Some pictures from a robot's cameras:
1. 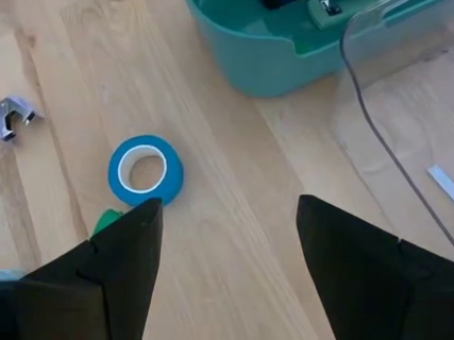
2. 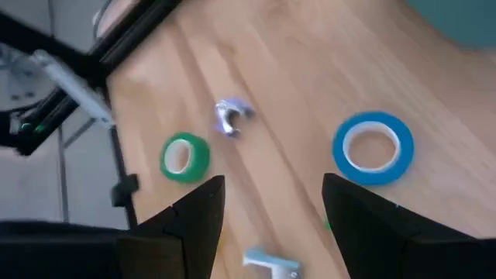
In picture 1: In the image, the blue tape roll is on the left.
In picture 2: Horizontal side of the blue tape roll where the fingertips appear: left
